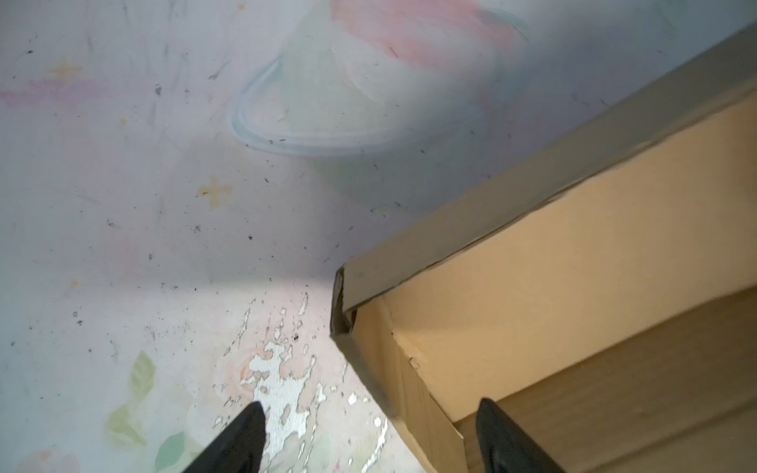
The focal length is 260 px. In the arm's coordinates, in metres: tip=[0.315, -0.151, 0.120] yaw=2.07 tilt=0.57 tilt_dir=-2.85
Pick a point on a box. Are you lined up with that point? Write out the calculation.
Box: pixel (564, 298)
Where the gripper would land: (345, 343)
Offset right in the picture ≈ 0.152 m
Offset up in the picture ≈ 0.034 m
Picture right, in the arm's axes = (cos(yaw), sin(yaw)) = (cos(2.07), sin(2.07)) = (-0.479, 0.878)
Picture up, in the arm's axes = (-sin(yaw), cos(yaw)) = (-0.878, -0.479)
Move = offset right × picture right + offset up × picture up = 0.152 × (-0.479, 0.878) + 0.034 × (-0.878, -0.479) = (-0.103, 0.117) m
New position = tip + move = (0.315, -0.151) + (-0.103, 0.117) = (0.212, -0.034) m
Length of the move = √((-0.103)² + 0.117²) = 0.156 m
Lined up (within 0.02 m)? 0.156 ≥ 0.02, so no
